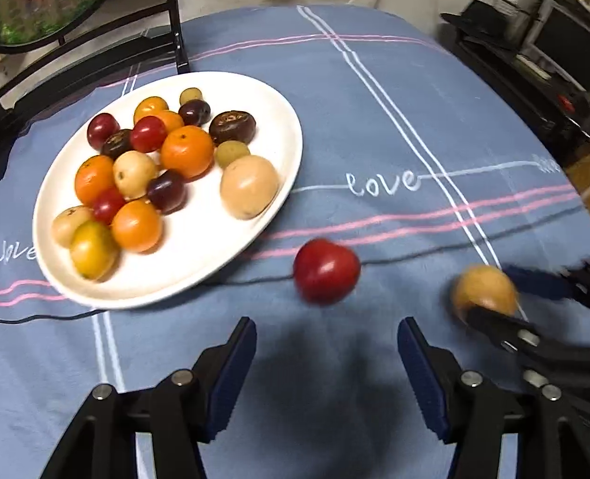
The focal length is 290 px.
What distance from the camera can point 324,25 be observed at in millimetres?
377

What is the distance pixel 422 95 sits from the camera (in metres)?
0.293

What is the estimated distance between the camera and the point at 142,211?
0.178 metres

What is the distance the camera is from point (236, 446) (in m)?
0.140

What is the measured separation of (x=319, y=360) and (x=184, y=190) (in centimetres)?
15.3

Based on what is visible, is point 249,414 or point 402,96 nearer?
point 249,414

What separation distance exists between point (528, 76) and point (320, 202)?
0.955 meters

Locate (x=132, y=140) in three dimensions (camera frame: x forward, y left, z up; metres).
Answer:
(0.195, 0.131, 0.079)

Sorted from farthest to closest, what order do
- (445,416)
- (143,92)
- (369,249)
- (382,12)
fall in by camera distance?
(382,12) → (143,92) → (369,249) → (445,416)

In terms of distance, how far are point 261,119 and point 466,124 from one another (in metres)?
0.230

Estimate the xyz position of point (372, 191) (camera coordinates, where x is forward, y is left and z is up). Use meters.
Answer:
(0.227, -0.062, 0.039)

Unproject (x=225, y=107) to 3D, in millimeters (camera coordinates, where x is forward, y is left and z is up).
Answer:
(265, 72, 133)

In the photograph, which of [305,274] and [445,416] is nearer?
[445,416]

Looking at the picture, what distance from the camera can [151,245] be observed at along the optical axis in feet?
0.606

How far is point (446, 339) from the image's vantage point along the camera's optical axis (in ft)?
0.558

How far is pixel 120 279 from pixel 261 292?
106 mm

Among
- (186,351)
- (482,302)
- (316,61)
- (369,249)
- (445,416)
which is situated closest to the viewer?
(445,416)

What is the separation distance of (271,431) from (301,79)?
1.114ft

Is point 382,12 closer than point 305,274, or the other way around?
point 305,274

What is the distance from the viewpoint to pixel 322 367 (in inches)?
6.50

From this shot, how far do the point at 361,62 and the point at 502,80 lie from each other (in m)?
0.785

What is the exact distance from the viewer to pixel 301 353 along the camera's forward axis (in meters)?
0.170

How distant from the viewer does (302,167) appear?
0.783 feet
